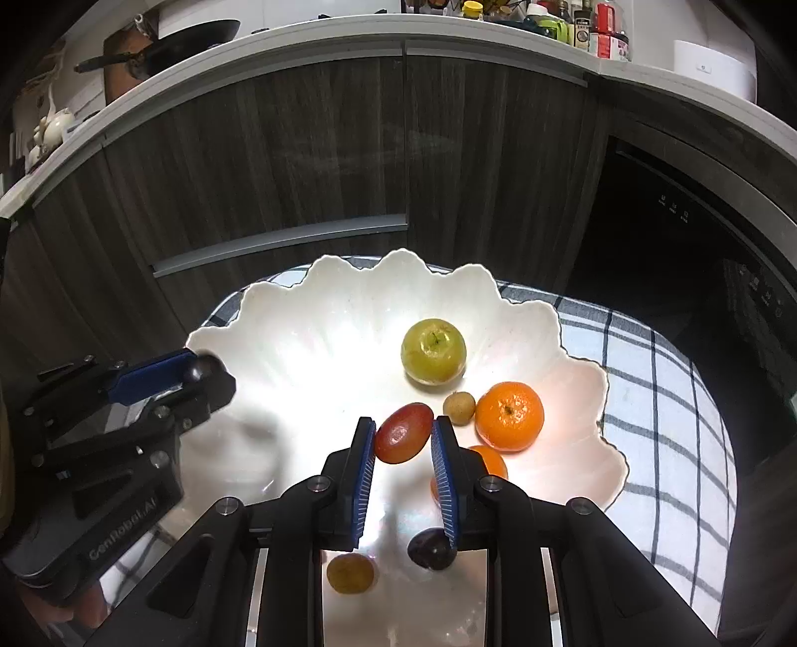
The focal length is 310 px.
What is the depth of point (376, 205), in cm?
53.0
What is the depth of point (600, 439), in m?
0.143
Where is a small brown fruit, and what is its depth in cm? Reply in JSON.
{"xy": [459, 408], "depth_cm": 20.2}
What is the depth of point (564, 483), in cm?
15.1
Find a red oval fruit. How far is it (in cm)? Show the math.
Pixel: (404, 432)
Endpoints: (379, 459), (430, 408)
Apparent size = sqrt((430 - 379)^2 + (459 - 408)^2) = 72 px
Real size ≈ 2.9 cm
Depth = focal length * real size / apparent size = 310 * 2.9 / 72 = 12.5 cm
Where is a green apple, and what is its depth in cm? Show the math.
Pixel: (434, 351)
Endpoints: (433, 318), (433, 387)
Apparent size = 387 - 318 = 69 px
Real size ≈ 4.9 cm
Depth = focal length * real size / apparent size = 310 * 4.9 / 69 = 22.0 cm
